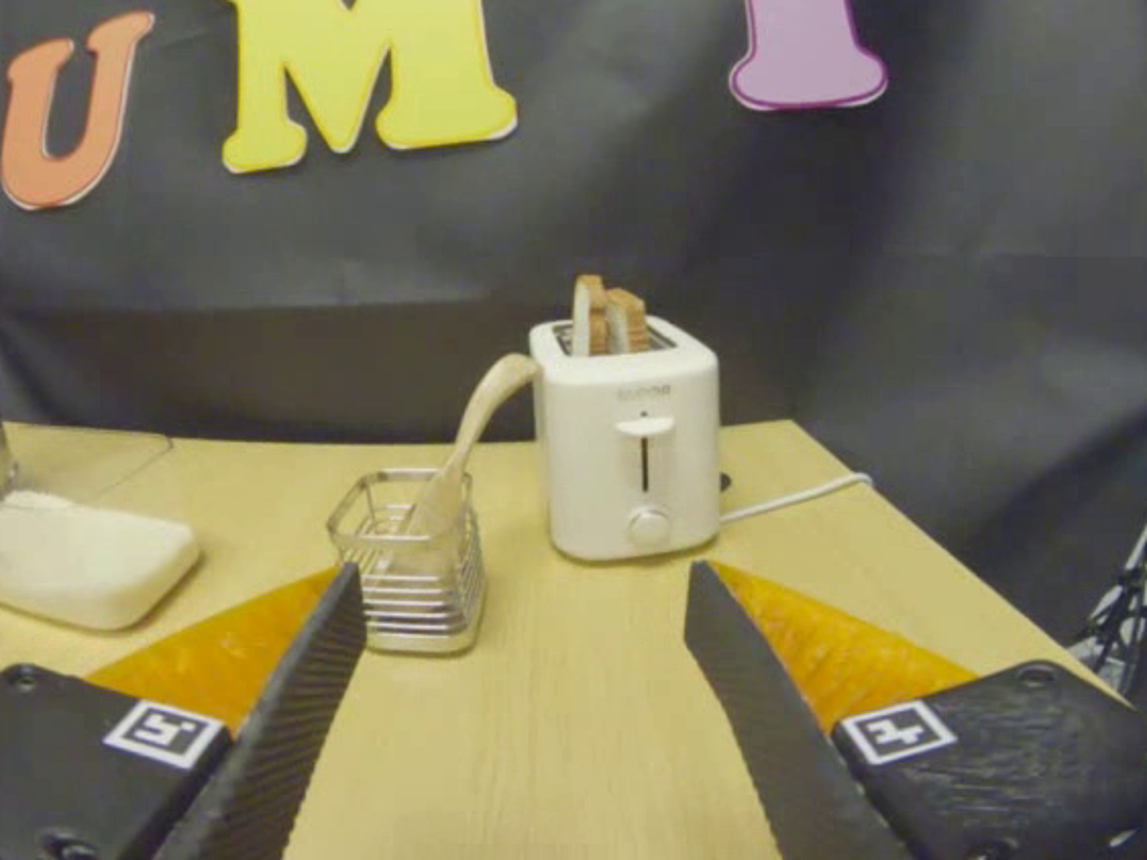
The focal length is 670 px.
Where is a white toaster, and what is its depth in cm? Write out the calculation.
Pixel: (628, 408)
Edges: (538, 441), (718, 437)
Span in pixels = √((718 - 538)² + (441 - 437)²) = 180 px
Actual span ≈ 12.0 cm
Distance from the camera = focal length × actual span / span in pixels = 670 × 12.0 / 180 = 44.7 cm
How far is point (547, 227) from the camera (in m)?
0.63
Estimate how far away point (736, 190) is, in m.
0.59
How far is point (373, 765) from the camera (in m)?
0.26
